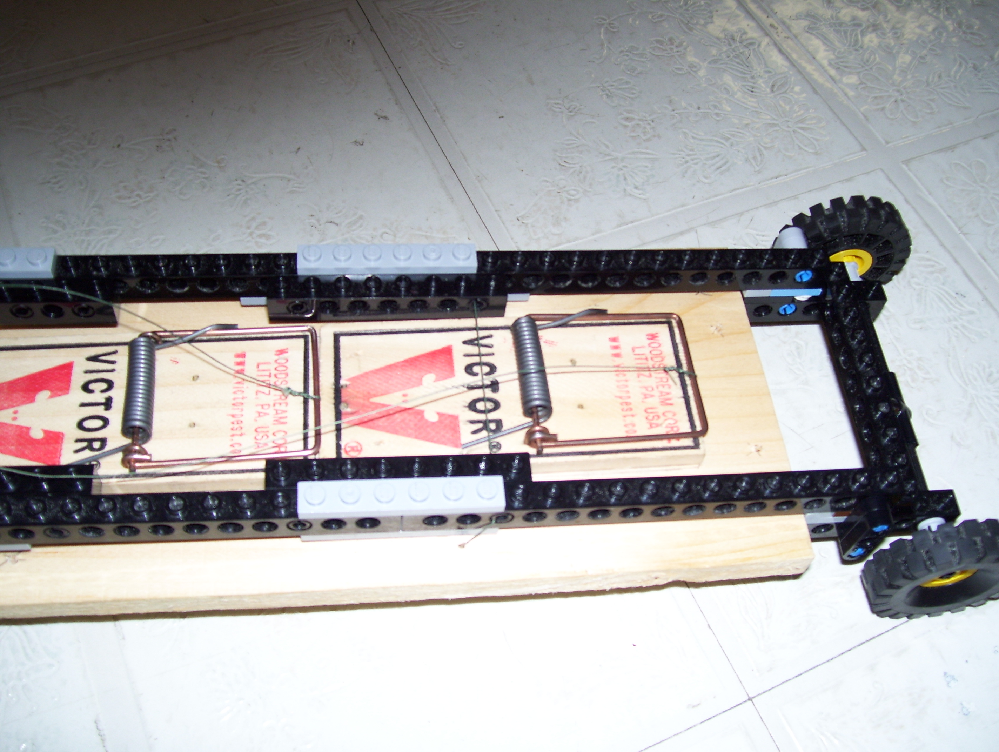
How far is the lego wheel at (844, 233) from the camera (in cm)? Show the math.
Endpoints: (796, 215), (898, 272)
Physical size ≈ 3.7 cm
Size in the image = √((898 − 796)² + (272 − 215)²) = 117 px
Focal length ≈ 1040 px
Depth = focal length × physical size / size in the image = 1040 × 3.7 / 117 = 32.9 cm
